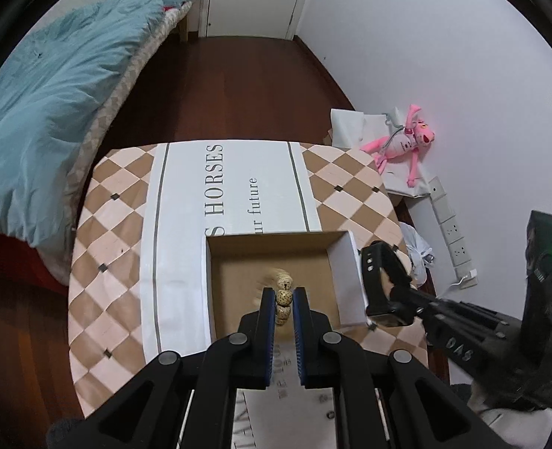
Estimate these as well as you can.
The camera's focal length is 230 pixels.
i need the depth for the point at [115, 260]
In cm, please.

26 centimeters

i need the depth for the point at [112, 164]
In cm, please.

33 centimeters

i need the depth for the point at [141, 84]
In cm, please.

110 centimeters

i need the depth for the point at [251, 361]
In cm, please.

7 centimeters

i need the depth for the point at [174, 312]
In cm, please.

26 centimeters

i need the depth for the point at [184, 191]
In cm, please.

33 centimeters

